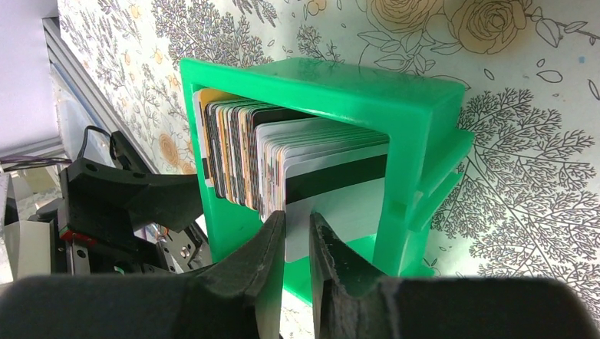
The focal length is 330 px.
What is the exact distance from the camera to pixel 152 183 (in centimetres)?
24.4

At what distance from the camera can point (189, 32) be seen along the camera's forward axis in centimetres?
26.9

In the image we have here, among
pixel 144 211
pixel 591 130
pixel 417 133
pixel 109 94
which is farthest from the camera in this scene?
pixel 109 94

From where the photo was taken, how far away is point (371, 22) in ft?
0.559

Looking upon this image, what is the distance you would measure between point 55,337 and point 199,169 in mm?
157

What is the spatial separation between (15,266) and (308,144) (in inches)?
6.30

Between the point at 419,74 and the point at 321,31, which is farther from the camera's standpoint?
the point at 321,31

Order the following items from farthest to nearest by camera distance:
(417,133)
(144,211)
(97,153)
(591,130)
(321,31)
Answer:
1. (97,153)
2. (144,211)
3. (321,31)
4. (591,130)
5. (417,133)

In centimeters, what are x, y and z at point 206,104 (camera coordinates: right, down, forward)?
(-4.4, -3.1, 15.8)

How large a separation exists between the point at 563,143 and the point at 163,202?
0.251 meters

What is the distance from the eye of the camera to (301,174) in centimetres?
13.3

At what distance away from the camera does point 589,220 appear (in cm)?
14.2

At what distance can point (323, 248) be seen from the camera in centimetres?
9.5

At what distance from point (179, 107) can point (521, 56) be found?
282 mm

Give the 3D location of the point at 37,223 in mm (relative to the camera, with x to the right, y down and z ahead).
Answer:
(-151, 31, 187)

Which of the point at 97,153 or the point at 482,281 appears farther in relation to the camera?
the point at 97,153

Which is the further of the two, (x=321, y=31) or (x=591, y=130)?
(x=321, y=31)

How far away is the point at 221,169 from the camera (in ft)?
0.551

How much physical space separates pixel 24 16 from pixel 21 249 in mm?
446

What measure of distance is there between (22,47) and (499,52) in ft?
2.019

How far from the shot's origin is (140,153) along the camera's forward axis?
0.434 metres

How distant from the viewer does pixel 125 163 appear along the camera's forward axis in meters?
0.444

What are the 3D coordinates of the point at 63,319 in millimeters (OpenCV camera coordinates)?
(-22, 14, 30)
